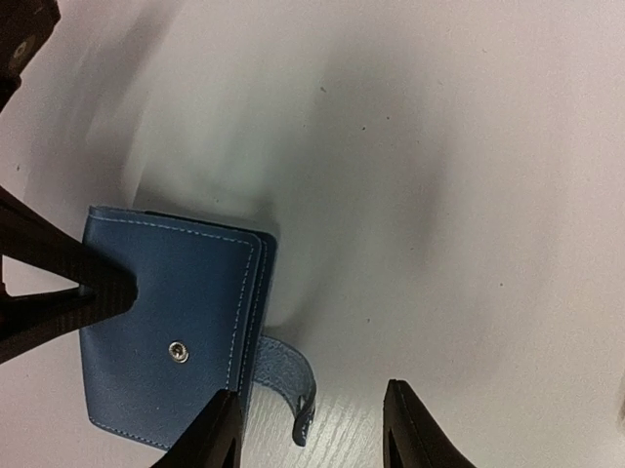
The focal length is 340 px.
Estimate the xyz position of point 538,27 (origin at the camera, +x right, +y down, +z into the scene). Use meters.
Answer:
(0.120, -0.107, 0.121)

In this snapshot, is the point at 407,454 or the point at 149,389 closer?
the point at 407,454

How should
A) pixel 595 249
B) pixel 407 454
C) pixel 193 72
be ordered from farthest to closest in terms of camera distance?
pixel 193 72 → pixel 595 249 → pixel 407 454

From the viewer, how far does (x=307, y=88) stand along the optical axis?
0.136 m

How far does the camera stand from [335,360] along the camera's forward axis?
12.8 cm

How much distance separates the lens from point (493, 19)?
12.5cm

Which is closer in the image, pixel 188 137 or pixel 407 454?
pixel 407 454

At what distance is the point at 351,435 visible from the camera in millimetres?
125

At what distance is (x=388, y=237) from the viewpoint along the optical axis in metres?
0.128

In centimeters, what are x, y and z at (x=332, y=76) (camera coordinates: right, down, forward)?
(1.2, -6.9, 13.5)

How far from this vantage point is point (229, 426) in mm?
79

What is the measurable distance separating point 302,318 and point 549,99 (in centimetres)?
15.0

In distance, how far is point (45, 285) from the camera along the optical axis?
0.154 meters

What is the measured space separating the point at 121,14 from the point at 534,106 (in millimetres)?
238

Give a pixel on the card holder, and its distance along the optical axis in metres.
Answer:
(167, 332), 0.122 metres

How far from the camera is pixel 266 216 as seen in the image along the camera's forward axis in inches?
5.33

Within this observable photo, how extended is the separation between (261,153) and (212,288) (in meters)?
0.059

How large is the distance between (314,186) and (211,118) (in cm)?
5.8
